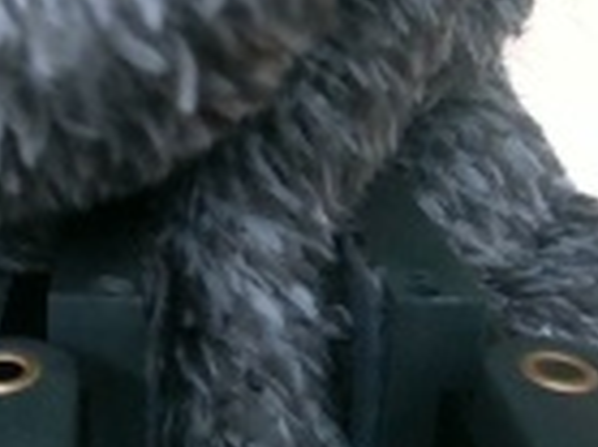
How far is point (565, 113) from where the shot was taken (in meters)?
0.135

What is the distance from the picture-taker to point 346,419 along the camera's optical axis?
84 mm

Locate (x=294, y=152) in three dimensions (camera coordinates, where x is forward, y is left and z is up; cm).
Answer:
(8.4, 0.1, 0.6)

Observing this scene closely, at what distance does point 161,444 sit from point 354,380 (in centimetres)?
1.7

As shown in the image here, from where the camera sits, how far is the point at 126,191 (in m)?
0.084

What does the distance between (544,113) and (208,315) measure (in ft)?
0.234

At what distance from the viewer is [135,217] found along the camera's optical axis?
0.280ft

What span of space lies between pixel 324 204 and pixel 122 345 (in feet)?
0.075

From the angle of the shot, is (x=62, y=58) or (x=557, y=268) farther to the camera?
(x=557, y=268)

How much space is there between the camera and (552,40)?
0.454 ft

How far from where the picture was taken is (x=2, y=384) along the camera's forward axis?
0.216 feet

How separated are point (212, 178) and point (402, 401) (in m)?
0.024

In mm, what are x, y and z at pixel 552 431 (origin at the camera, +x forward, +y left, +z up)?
(67, -16, -14)

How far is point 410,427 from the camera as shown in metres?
0.079

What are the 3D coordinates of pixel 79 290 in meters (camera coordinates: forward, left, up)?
(0.074, 0.018, -0.005)

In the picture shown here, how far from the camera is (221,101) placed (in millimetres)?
79

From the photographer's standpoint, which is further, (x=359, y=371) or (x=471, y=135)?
(x=471, y=135)

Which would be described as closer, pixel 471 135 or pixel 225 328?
pixel 225 328

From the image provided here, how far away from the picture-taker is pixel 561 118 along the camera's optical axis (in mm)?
135
